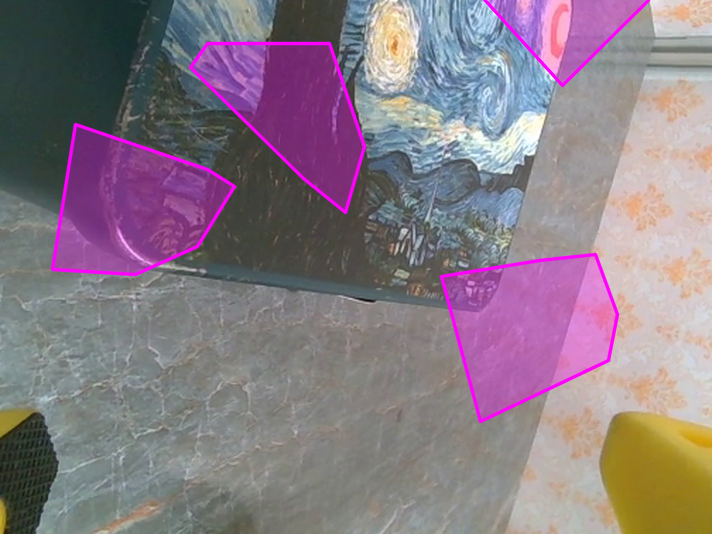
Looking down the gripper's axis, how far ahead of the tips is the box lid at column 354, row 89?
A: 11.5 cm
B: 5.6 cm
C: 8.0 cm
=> B
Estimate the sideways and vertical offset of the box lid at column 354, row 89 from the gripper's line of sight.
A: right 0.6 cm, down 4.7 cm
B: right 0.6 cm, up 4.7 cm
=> B
